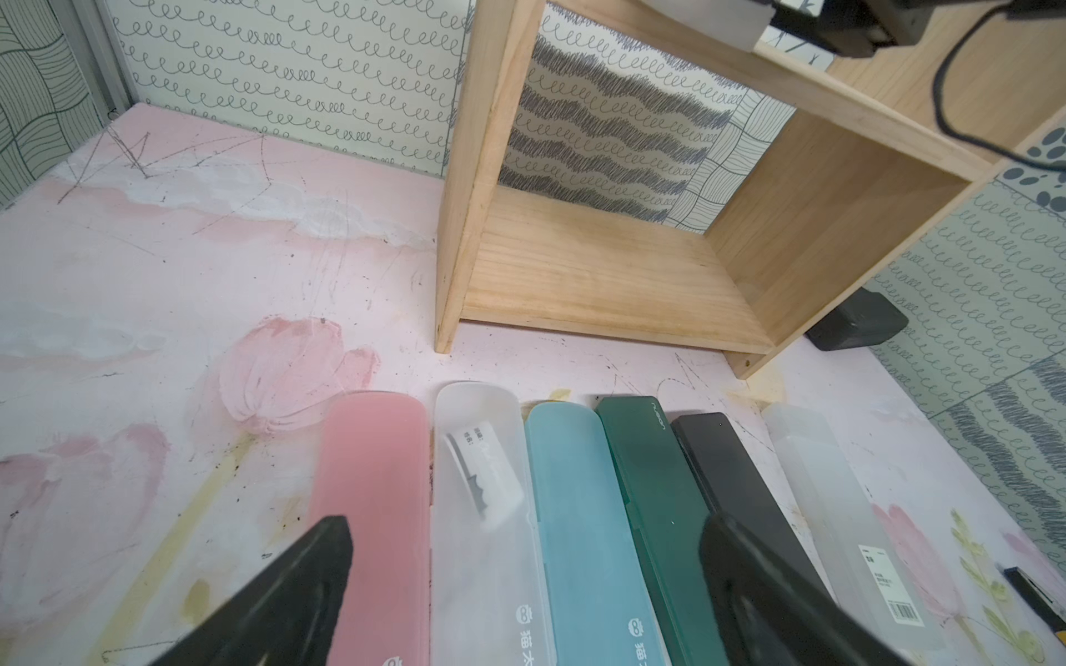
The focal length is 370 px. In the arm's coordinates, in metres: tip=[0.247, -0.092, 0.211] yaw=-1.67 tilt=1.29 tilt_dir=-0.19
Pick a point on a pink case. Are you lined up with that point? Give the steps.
Pink case: at (374, 472)
Spot straight below the gripper: (432, 648)
Error right in the picture ≈ -0.057 m
Error up in the picture ≈ 0.088 m
Picture right, in the arm's axes = (cos(yaw), sin(yaw)) = (cos(-1.67), sin(-1.67)) = (-0.099, -0.995)
Picture up, in the arm's axes = (-sin(yaw), cos(yaw)) = (0.995, -0.099)
Move = error right × picture right + error up × picture up = -0.057 × (-0.099, -0.995) + 0.088 × (0.995, -0.099) = (0.093, 0.048) m
New position = tip + move = (0.247, -0.092) + (0.093, 0.048) = (0.340, -0.044) m
Length of the move = √(0.093² + 0.048²) = 0.105 m
Lined up (within 0.02 m)? 0.105 ≥ 0.02, so no
